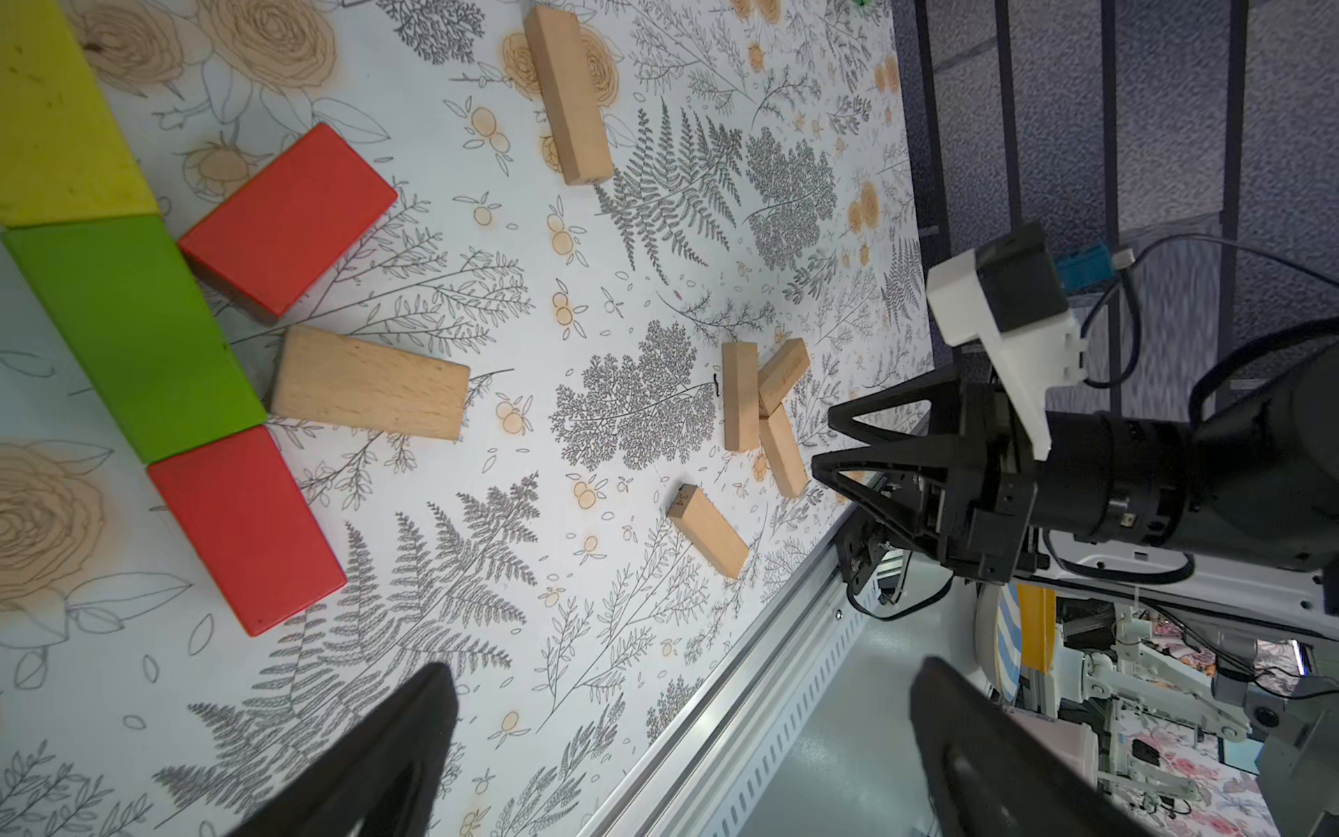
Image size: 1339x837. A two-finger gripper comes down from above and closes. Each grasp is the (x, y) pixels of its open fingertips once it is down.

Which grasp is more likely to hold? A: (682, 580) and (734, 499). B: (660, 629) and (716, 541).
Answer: A

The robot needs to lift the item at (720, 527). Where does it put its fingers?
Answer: [[690, 564], [720, 503]]

